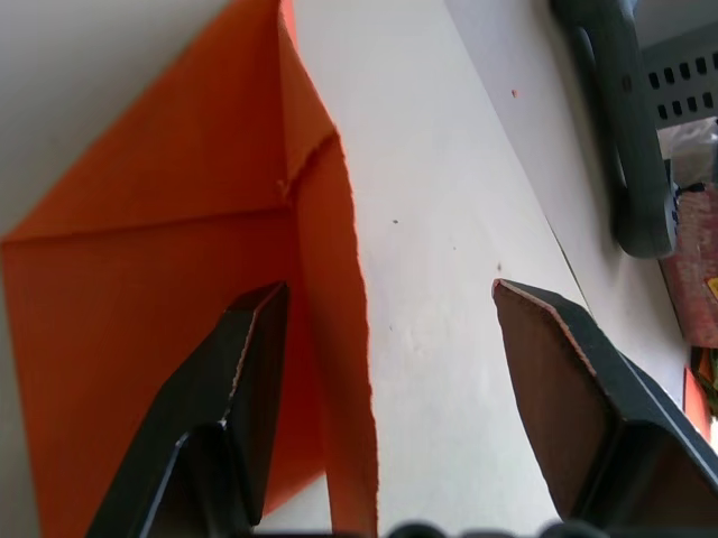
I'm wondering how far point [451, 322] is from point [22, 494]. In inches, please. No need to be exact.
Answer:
5
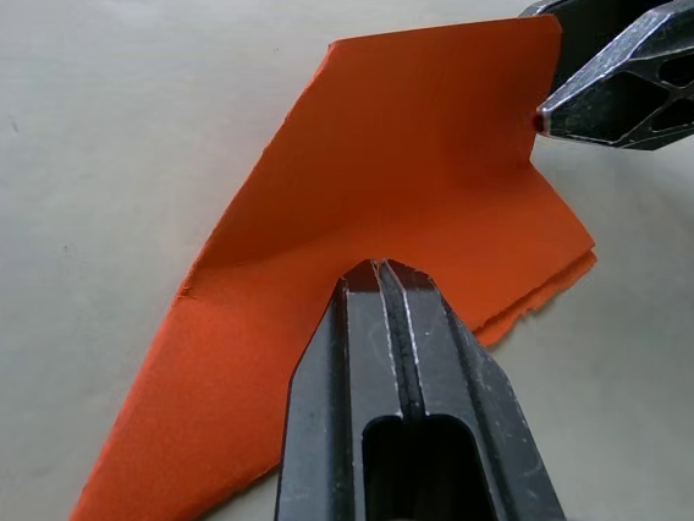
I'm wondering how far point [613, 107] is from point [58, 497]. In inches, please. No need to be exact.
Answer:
5
